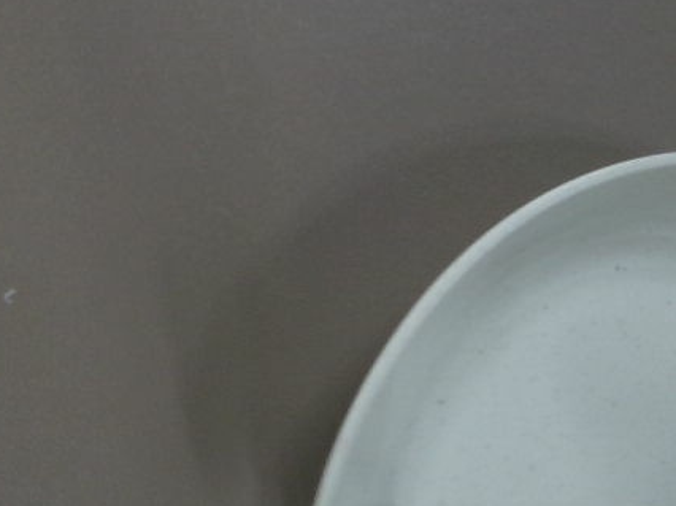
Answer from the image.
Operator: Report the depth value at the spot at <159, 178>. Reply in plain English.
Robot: Somewhere near 16.0 cm.
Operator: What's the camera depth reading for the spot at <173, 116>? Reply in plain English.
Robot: That's 16.1 cm.
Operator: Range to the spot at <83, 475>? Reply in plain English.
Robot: The spot at <83, 475> sits about 15.6 cm away.
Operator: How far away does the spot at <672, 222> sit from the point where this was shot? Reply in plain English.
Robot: The depth is 18.1 cm.
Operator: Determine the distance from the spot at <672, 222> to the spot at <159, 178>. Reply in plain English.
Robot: Around 12.4 cm.
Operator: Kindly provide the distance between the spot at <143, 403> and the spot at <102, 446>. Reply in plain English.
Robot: 1.2 cm
